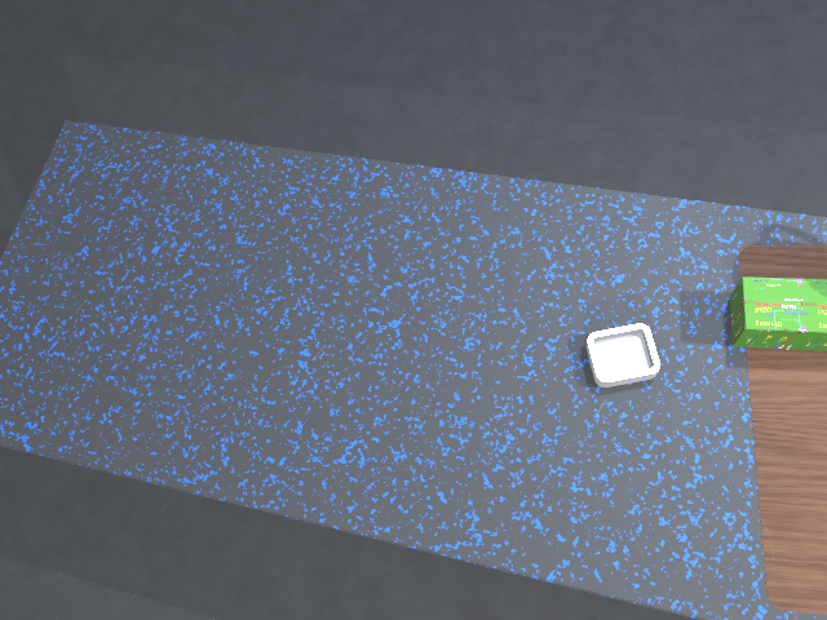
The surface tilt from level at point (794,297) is 0°.
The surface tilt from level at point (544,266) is 0°.
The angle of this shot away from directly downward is 24°.
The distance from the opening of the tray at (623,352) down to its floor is 15 millimetres.
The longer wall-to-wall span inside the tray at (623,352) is 62 millimetres.
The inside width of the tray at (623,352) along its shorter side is 51 millimetres.
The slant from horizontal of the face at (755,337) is 90°.
